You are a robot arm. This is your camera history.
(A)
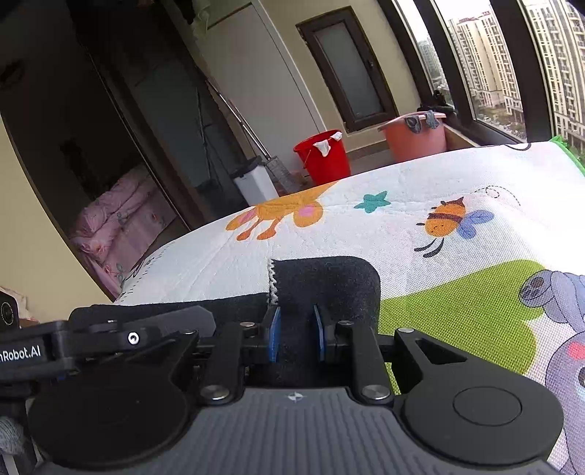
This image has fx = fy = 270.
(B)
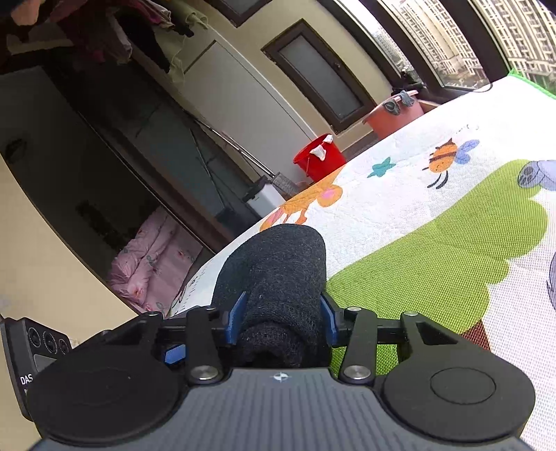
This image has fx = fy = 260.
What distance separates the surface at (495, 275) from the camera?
around 0.11 m
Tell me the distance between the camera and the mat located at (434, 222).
around 0.18 m
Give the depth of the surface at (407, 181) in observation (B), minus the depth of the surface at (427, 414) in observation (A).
0.19 m
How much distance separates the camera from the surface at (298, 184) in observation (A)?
around 2.00 m
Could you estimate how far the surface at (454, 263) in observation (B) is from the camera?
around 0.14 m
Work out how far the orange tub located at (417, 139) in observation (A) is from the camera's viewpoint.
around 1.24 m
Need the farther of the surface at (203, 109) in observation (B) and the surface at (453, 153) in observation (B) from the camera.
the surface at (203, 109) in observation (B)
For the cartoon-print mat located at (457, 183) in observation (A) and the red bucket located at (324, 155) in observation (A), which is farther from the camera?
the red bucket
